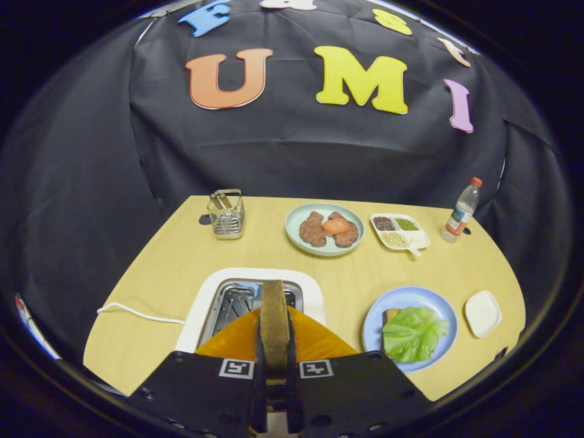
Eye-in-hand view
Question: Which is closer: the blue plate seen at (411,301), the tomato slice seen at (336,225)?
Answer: The blue plate

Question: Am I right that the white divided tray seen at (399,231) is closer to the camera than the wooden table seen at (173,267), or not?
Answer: No

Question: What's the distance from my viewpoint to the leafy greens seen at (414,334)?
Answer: 22.0 cm

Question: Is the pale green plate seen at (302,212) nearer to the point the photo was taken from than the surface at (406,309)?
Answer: No

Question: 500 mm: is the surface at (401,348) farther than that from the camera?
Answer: No

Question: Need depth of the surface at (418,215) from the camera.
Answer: 59.3 cm

